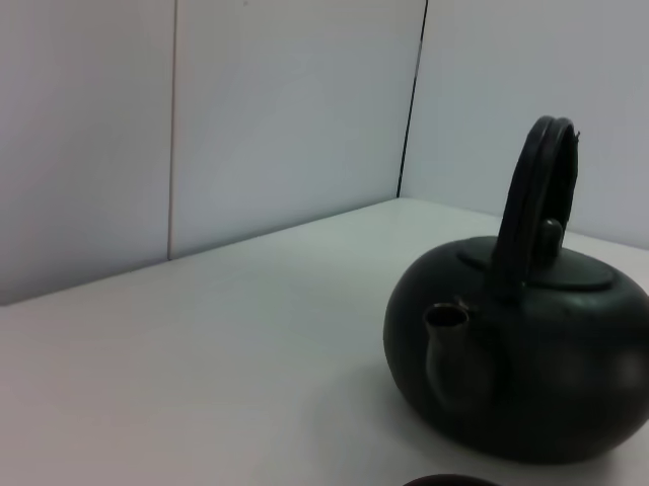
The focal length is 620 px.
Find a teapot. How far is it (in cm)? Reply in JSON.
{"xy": [527, 376], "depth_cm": 25.6}
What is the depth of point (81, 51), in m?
0.411
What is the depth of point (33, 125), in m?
0.398
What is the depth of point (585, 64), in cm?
69.7
